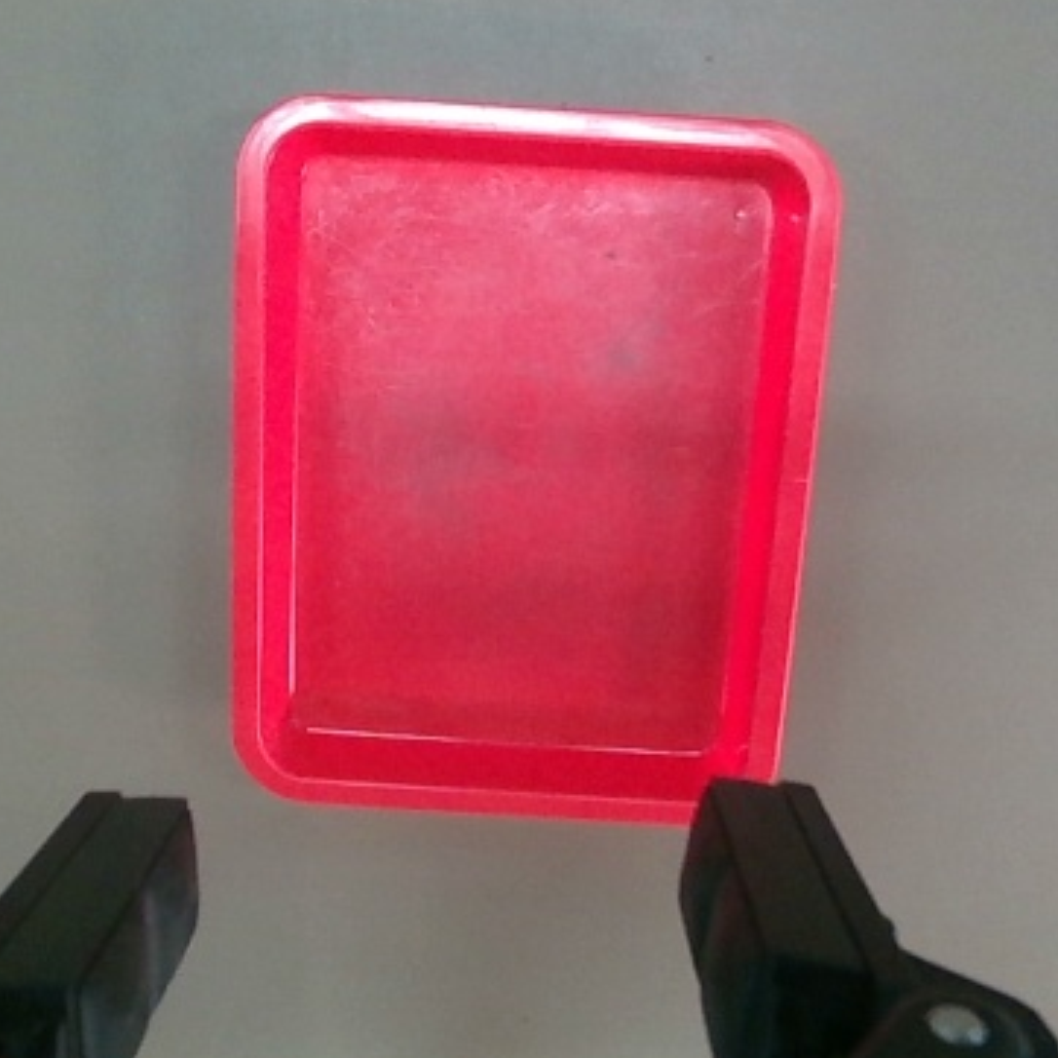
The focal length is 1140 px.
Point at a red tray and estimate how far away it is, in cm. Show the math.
Position in the image: (530, 331)
Edge pixels: (501, 810), (542, 112)
Size in the image = √((542 - 501)² + (810 - 112)²) = 699 px
Physical size ≈ 33.0 cm
Depth = focal length × physical size / size in the image = 1140 × 33.0 / 699 = 53.8 cm
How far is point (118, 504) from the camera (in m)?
0.554
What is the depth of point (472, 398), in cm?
53.8
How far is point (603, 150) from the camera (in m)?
0.503
